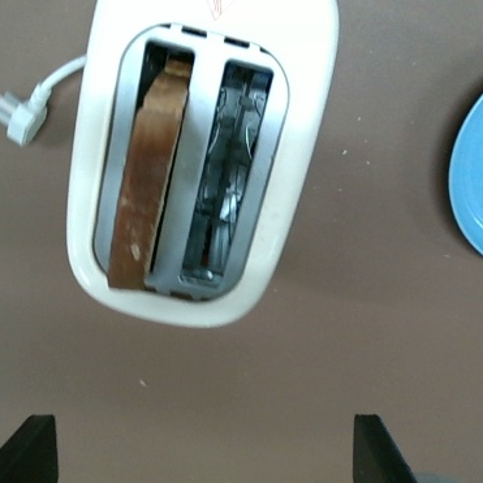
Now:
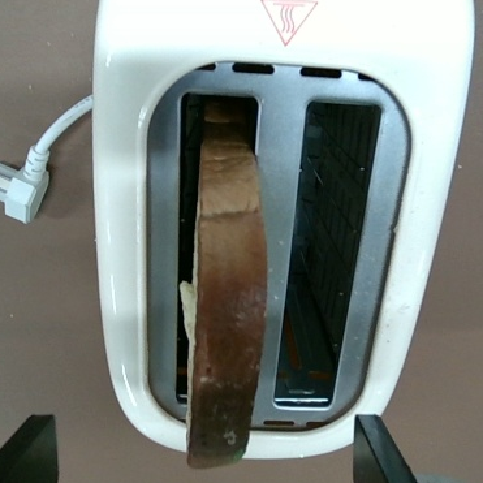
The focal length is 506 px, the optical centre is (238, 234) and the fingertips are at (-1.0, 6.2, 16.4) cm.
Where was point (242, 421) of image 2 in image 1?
[144, 239]
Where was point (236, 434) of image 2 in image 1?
[139, 248]
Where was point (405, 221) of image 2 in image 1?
[280, 151]
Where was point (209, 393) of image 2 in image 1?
[126, 212]
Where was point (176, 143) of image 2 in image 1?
[137, 75]
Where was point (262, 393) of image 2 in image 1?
[171, 266]
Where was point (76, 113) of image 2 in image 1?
[75, 65]
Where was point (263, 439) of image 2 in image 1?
[168, 303]
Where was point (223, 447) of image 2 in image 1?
[130, 258]
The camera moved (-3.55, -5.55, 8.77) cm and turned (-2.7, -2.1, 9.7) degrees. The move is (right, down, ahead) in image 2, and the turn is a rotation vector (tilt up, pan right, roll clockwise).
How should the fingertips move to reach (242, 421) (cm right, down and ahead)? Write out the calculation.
Match in image 1: (144, 239)
Lens distortion: small
Corrected for the turn = (144, 239) rotated by (2.7, 2.1, -9.7) degrees = (163, 229)
Shift in y = 229 - 421 = -192 px
Pixels from centre = 229 - 234 = -5 px
Depth = (focal length * move down - pixels from centre * move ahead) / shift = (506 * (-5.55) - (-5) * 8.77) / (-192) = (-2808.3 - (-43.85)) / (-192) = -2764.45 / (-192) = 14.4 cm
Right of the camera = (x - centre x) * depth / focal length = (242 - 238) * 14.4 / 506 = 0.1 cm
Down from the camera = (y - centre y) * depth / focal length = (421 - 234) * 14.4 / 506 = 5.3 cm
From the fingertips = (right, down, depth) - fingertips = (0.1, 5.3, 14.4) - (-1.0, 6.2, 16.4) = (1.1, -0.9, -2.0) cm
Between the fingers? maybe
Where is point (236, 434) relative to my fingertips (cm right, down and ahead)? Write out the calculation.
Match in image 1: (139, 248)
Lens distortion: small
Corrected for the turn = (139, 248) rotated by (2.7, 2.1, -9.7) degrees = (160, 239)
Shift in y = 239 - 434 = -195 px
Pixels from centre = 239 - 234 = 5 px
Depth = (focal length * move down - pixels from centre * move ahead) / shift = (506 * (-5.55) - 5 * 8.77) / (-195) = (-2808.3 - 43.85) / (-195) = -2852.15 / (-195) = 14.6 cm
Right of the camera = (x - centre x) * depth / focal length = (236 - 238) * 14.6 / 506 = -0.1 cm
Down from the camera = (y - centre y) * depth / focal length = (434 - 234) * 14.6 / 506 = 5.8 cm
From the fingertips = (right, down, depth) - fingertips = (-0.1, 5.8, 14.6) - (-1.0, 6.2, 16.4) = (0.9, -0.4, -1.8) cm
Between the fingers? yes
